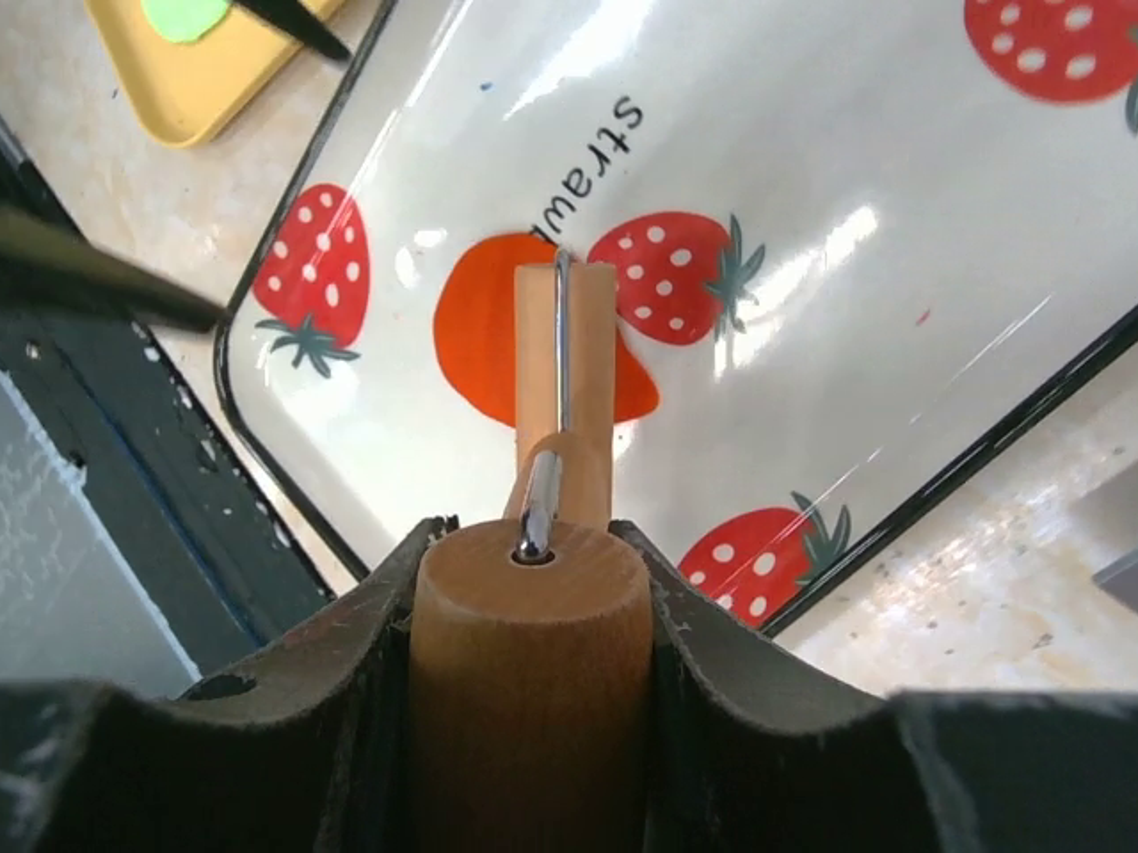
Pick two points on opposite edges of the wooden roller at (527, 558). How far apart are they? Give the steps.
True size ≈ 2.9 cm
Endpoints: (424, 558), (641, 558)
Apparent size = 641 − 424 = 217 px
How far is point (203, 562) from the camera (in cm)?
42.5
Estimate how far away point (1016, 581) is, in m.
0.243
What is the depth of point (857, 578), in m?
0.265
